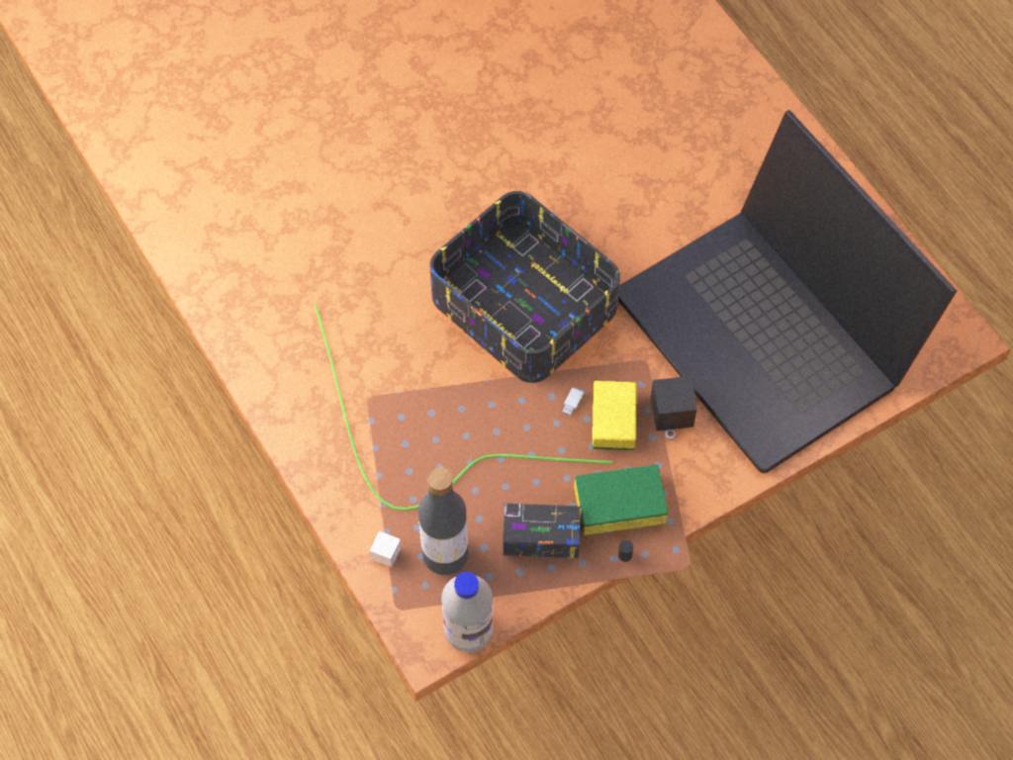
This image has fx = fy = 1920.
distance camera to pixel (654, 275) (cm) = 271
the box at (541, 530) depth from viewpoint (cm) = 249
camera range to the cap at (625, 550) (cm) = 249
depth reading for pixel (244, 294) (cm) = 271
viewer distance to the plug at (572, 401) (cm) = 262
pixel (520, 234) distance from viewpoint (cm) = 275
